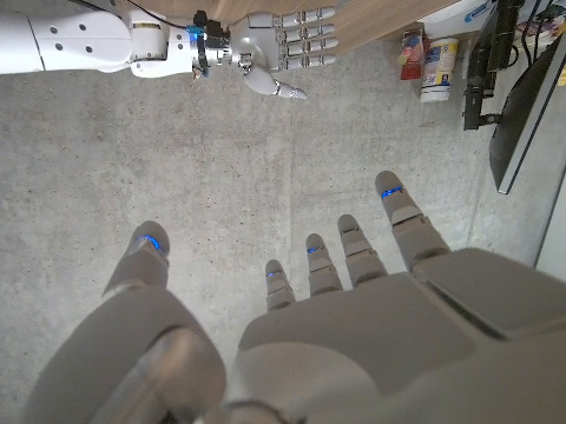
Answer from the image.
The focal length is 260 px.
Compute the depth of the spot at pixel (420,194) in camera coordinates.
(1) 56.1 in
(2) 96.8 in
1
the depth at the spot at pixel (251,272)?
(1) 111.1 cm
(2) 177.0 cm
1
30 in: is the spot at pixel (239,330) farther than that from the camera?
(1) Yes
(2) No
1
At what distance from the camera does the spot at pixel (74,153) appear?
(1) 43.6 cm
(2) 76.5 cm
2
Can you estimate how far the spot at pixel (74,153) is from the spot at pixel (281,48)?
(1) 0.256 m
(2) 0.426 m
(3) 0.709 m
3
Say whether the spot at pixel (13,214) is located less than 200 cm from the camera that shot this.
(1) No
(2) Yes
2
